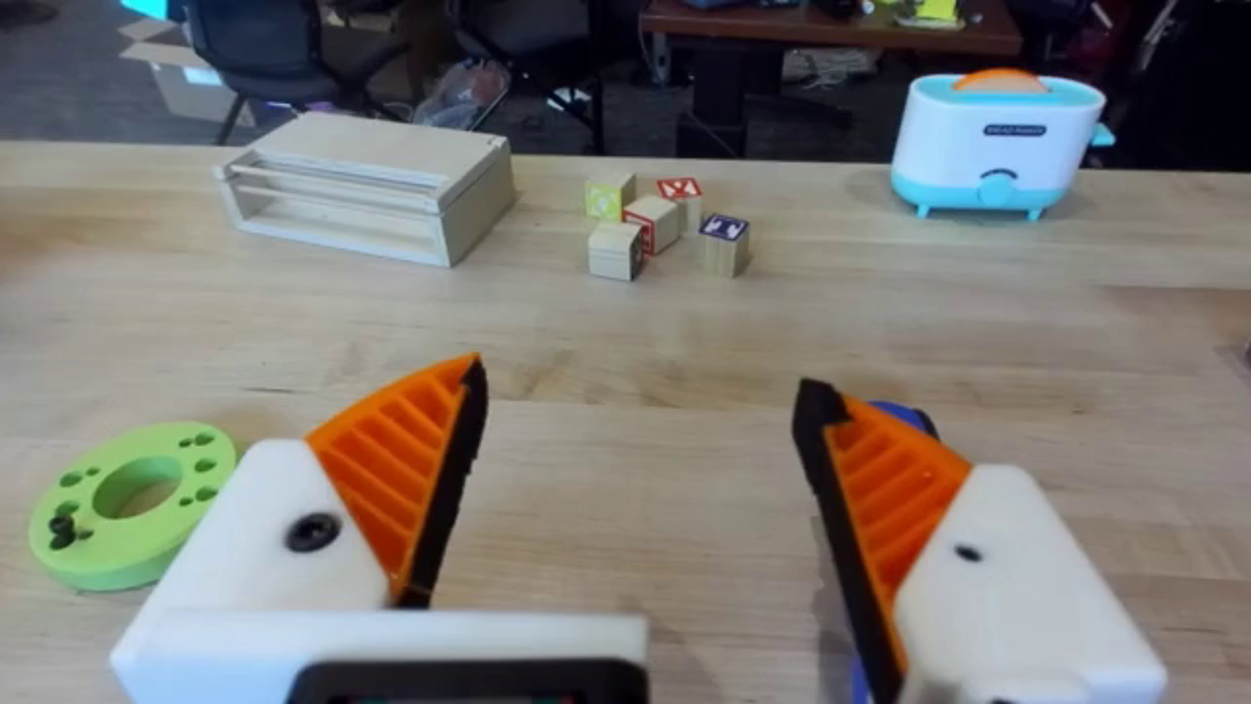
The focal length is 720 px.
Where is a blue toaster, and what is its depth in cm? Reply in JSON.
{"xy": [997, 143], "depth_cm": 50.9}
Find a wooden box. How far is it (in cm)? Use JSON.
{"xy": [368, 186], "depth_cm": 52.3}
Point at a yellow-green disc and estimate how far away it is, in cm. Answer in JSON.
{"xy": [120, 503], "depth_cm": 34.4}
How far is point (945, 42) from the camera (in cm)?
123.5
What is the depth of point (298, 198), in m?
0.539
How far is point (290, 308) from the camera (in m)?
0.472
